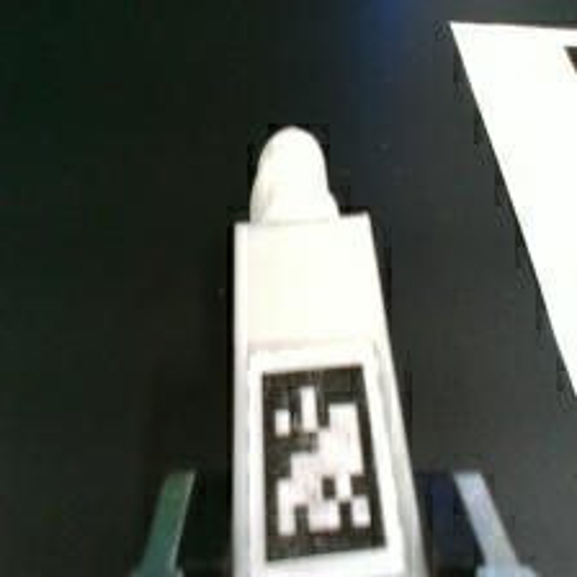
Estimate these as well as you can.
Prompt: Tell me how far into the scene the spot at pixel [338, 452] sits, measured from the camera. Round it.
Response: around 6 cm

Prompt: Determine whether the spot at pixel [261, 405] is positioned at a distance of less than 15 cm from the camera.
Response: yes

Prompt: I need to know if the spot at pixel [212, 45] is closer than 11 cm to the camera.
Response: no

